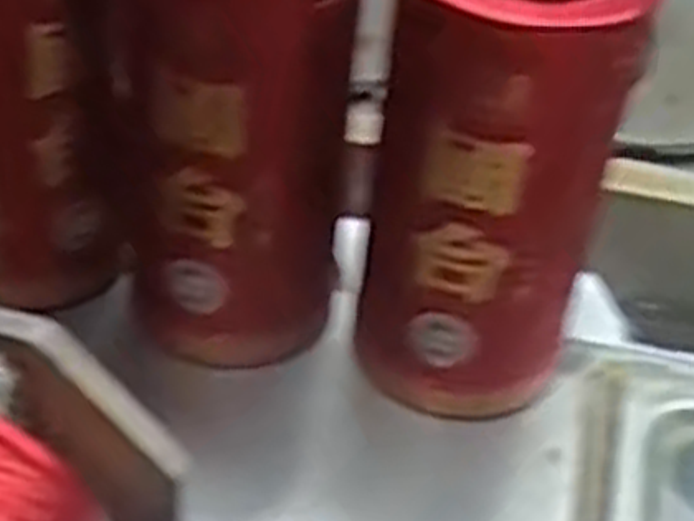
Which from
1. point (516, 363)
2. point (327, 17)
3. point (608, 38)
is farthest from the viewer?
point (516, 363)

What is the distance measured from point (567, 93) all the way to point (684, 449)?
0.158 metres

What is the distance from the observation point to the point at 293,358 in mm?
516

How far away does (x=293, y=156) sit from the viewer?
0.474 metres

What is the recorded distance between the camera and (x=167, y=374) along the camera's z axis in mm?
494

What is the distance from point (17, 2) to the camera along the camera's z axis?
0.438m

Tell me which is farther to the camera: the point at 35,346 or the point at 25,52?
the point at 25,52

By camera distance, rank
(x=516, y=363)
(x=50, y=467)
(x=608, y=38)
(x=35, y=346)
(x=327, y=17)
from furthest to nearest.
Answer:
(x=516, y=363) → (x=327, y=17) → (x=608, y=38) → (x=35, y=346) → (x=50, y=467)

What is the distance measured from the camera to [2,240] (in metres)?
0.506

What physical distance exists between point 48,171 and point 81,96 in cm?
3.5

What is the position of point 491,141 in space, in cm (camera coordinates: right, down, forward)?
(4.7, -3.9, 42.4)

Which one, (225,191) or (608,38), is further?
(225,191)

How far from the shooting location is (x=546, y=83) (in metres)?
0.405

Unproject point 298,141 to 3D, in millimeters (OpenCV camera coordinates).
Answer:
(-18, -44, 477)

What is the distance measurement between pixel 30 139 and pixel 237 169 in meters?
0.085

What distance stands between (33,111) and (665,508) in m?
0.274

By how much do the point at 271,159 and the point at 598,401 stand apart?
0.537 ft

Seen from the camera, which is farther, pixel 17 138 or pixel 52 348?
pixel 17 138

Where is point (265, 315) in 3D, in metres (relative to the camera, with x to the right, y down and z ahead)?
(-0.032, 0.021, 0.503)

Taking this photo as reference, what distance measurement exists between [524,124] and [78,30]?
17.2 cm

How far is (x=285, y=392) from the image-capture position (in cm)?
49.8

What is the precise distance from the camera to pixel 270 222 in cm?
47.5

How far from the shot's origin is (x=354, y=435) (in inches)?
20.28
